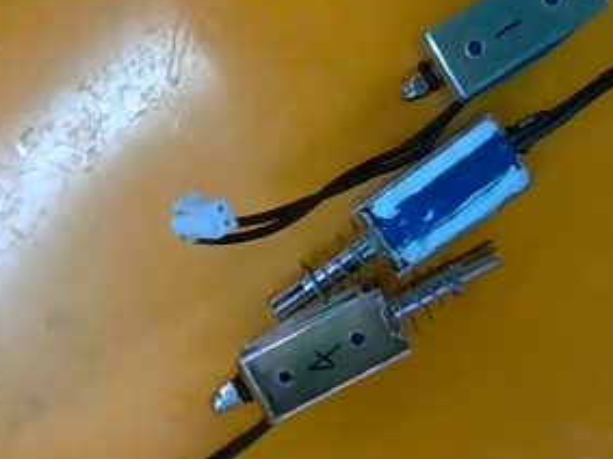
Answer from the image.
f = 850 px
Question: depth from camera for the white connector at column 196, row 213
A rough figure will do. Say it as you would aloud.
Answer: Seventeen centimetres

